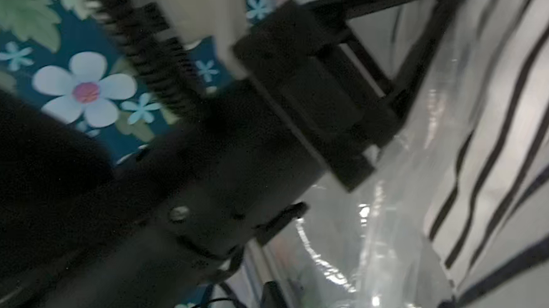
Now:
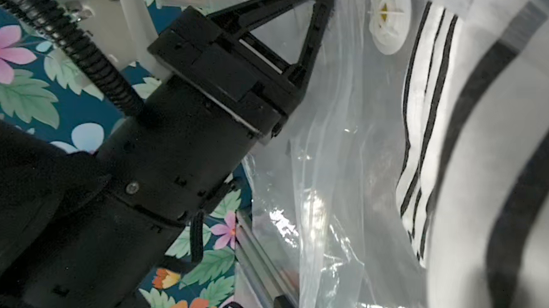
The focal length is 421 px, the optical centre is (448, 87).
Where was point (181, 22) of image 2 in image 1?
moved
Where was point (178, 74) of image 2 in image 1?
moved
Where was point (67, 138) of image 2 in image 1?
[65, 63]
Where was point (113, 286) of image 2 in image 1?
moved
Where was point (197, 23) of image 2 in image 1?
moved
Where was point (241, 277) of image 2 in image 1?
hidden
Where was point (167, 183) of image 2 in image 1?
moved
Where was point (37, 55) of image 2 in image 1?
out of view
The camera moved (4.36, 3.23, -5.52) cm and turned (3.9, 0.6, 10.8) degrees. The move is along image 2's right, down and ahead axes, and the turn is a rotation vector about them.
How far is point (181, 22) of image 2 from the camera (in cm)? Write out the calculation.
Same point in image 1: it moved, so can't triangulate
Depth by eye ~ 20.4 cm
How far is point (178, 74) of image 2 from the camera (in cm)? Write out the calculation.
Same point in image 1: it moved, so can't triangulate
Depth by eye ~ 20.1 cm
